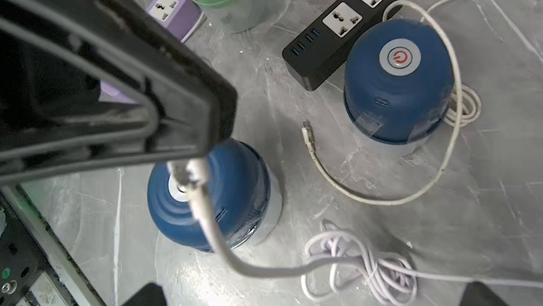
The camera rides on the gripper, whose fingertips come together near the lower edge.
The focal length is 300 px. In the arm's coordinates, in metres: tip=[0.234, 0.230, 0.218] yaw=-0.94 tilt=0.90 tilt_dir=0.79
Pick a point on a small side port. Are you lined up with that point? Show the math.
Small side port: pixel (383, 102)
Spot straight below the gripper: (350, 282)
Error right in the picture: about 0.037 m
Error up in the picture: about 0.110 m
Picture right, in the arm's axes = (cos(yaw), sin(yaw)) = (cos(-0.94), sin(-0.94)) = (0.590, -0.808)
Picture up, in the arm's axes = (-sin(yaw), cos(yaw)) = (0.808, 0.590)
Move = error right * picture right + error up * picture up = 0.037 * (0.590, -0.808) + 0.110 * (0.808, 0.590) = (0.111, 0.035) m
Goal = tip + move = (0.234, 0.230) + (0.111, 0.035) = (0.345, 0.265) m
Distance to move = sqrt(0.111^2 + 0.035^2) = 0.116 m
Lined up (within 0.02 m)? 0.116 >= 0.02, so no
